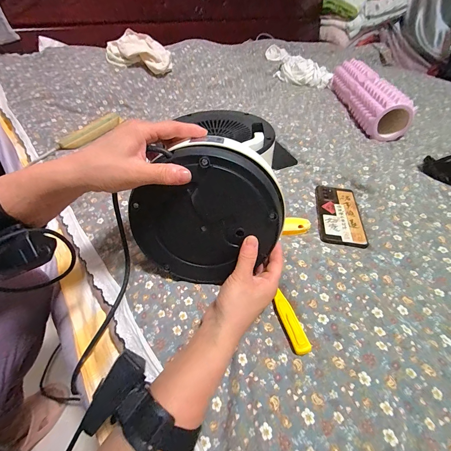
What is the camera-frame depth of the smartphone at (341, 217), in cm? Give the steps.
Edges: (342, 188), (342, 245)
Physical size parallel to the image plane: about 10.8 cm
Size in the image = 245 - 188 = 57 px
Focal length: about 250 px
Depth = focal length * physical size / size in the image = 250 * 10.8 / 57 = 47.4 cm
